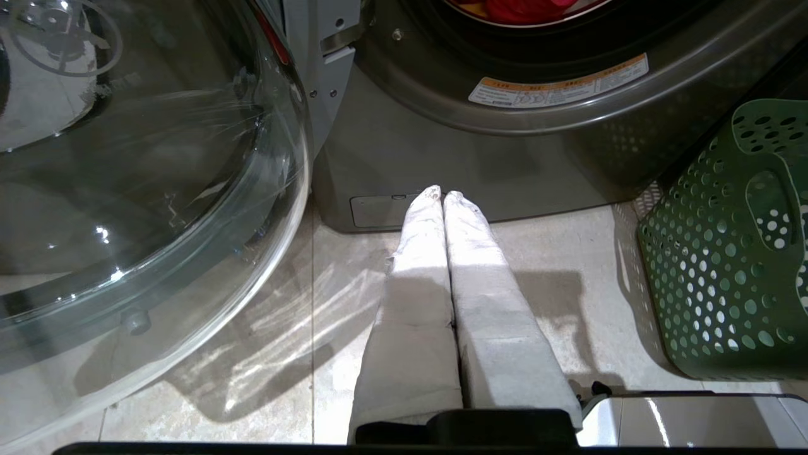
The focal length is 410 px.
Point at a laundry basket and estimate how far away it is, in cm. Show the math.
Position in the image: (722, 229)
Edge pixels: (723, 126), (723, 379)
Span in the image = 379 − 126 = 253 px
Real span ≈ 37.1 cm
Distance from the camera = focal length × real span ÷ span in the image = 410 × 37.1 ÷ 253 = 60.1 cm
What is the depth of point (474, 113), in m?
0.553
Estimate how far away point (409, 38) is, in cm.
45.6
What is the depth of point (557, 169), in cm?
68.6
